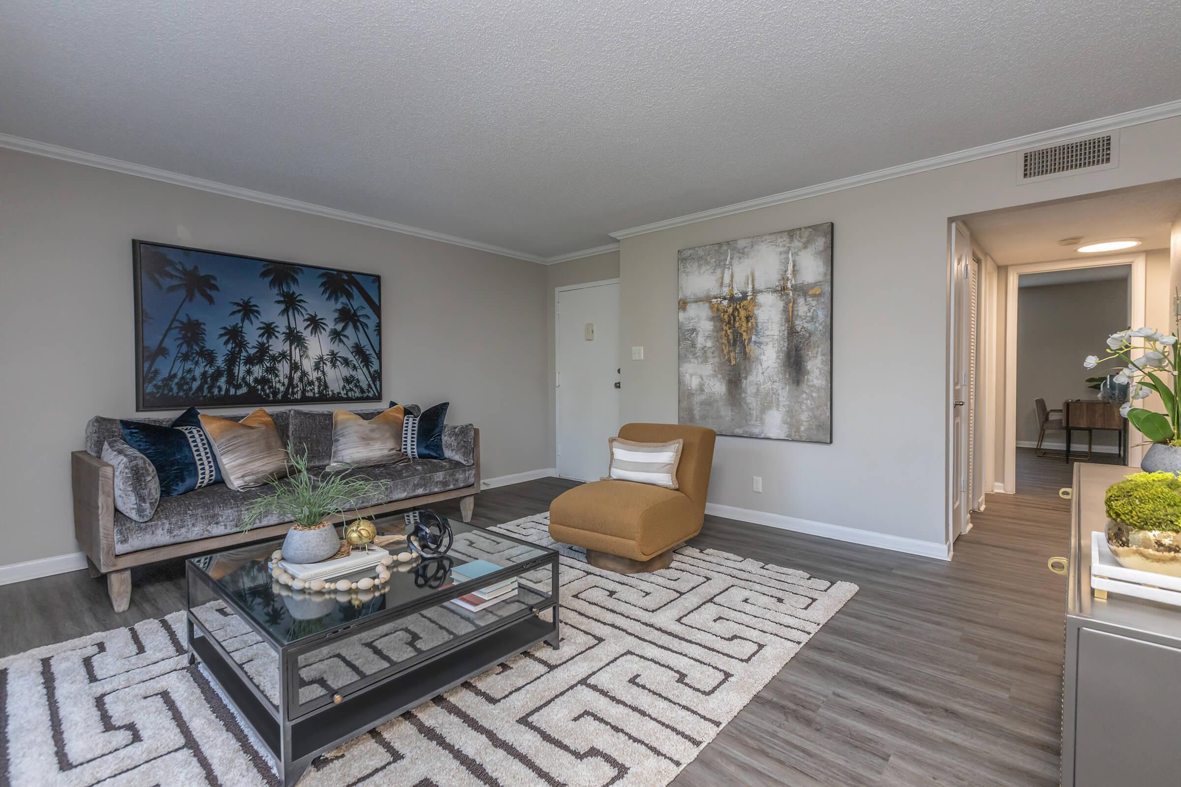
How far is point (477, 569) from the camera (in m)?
2.102
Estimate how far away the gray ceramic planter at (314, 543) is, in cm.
202.9
